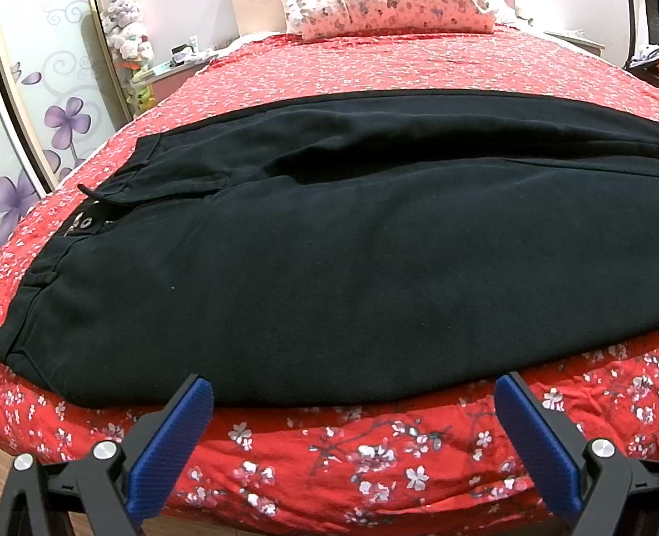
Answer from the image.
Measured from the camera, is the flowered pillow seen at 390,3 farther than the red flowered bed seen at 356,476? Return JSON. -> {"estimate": true}
